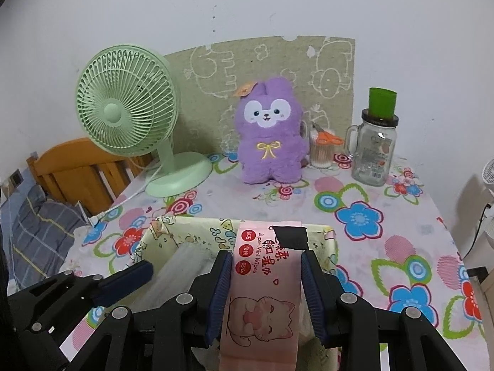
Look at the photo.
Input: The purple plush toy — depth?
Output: About 15.6 in.
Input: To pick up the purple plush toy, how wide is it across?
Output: About 4.6 in.
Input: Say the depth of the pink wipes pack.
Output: About 4.0 in.
